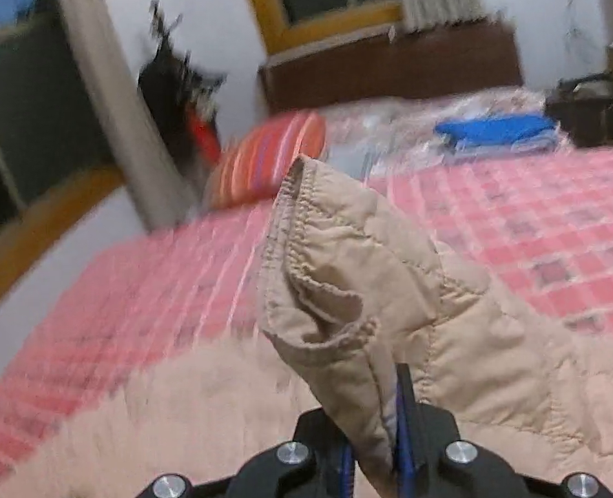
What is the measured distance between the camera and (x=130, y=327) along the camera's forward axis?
2.045 feet

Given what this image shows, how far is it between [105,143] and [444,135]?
1836 millimetres

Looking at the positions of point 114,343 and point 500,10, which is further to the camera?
point 500,10

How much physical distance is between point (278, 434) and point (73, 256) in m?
1.840

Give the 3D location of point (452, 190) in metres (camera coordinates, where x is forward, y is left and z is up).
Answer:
(0.634, -0.244, 0.102)

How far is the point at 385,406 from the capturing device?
0.284 ft

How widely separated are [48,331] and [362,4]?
2.977 metres

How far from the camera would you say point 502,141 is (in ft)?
4.599

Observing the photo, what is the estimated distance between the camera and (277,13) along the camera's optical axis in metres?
2.787

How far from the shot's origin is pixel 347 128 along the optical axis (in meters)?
2.290

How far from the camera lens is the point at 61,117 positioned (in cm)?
176.0

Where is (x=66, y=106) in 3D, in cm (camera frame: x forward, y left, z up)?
(179.1, 134.8, 79.6)

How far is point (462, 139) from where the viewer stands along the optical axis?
1499mm

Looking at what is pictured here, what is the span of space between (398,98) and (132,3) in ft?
6.941

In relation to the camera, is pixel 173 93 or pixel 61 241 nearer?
pixel 61 241

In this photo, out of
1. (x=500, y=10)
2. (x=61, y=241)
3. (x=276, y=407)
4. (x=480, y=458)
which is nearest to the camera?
(x=480, y=458)

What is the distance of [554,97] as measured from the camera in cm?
224.2

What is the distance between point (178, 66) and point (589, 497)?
106.40 inches

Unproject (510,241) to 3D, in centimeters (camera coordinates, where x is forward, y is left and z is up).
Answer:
(46.8, -26.4, 1.4)

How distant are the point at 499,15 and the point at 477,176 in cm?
256.6

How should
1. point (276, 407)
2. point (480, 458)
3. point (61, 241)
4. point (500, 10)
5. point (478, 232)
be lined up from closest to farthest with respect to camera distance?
point (480, 458)
point (276, 407)
point (478, 232)
point (61, 241)
point (500, 10)

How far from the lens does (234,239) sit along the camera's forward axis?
2.496 ft

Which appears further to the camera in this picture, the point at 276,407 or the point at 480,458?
the point at 276,407
